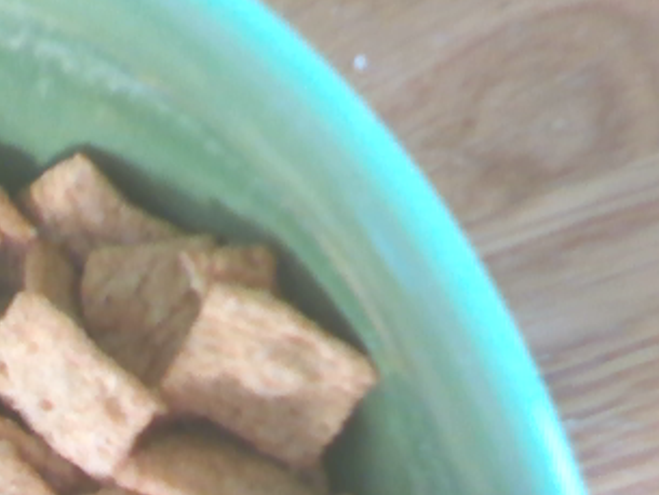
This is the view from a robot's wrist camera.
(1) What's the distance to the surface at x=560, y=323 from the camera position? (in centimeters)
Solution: Roughly 16.9 cm
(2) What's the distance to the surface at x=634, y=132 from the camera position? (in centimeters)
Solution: Roughly 16.7 cm
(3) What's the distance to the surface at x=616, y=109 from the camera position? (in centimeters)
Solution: Roughly 16.7 cm
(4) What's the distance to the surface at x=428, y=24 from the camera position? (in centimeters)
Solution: Roughly 17.4 cm
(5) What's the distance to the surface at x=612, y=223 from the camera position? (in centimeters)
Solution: Roughly 16.7 cm
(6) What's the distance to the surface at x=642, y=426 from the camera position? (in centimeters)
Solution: Roughly 16.7 cm
